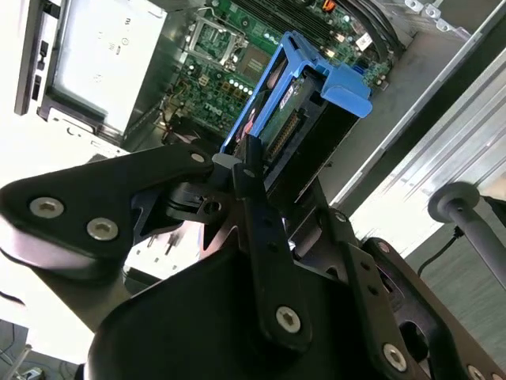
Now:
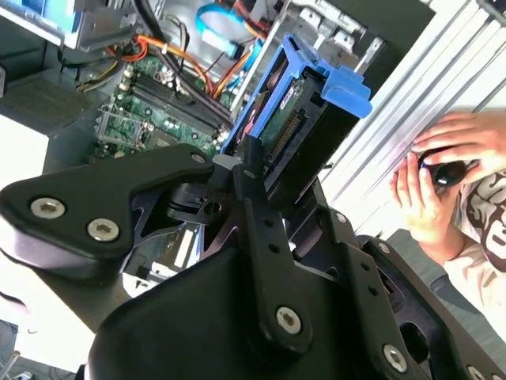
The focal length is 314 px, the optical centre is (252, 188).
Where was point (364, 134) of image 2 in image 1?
hidden
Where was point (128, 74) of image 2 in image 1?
out of view
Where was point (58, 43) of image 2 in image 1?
out of view
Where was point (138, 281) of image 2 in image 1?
hidden
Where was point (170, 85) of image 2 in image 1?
out of view
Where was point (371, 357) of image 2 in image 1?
on the gripper
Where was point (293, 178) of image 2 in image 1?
moved
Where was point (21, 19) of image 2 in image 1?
out of view
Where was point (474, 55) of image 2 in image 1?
out of view
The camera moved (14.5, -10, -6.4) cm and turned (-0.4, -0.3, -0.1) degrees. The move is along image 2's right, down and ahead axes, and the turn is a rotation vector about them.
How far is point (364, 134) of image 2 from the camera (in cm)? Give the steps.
In image 1: hidden, so can't triangulate
Estimated depth ≈ 47.3 cm
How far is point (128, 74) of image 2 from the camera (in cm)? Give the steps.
In image 1: out of view, so can't triangulate
Estimated depth ≈ 41.0 cm
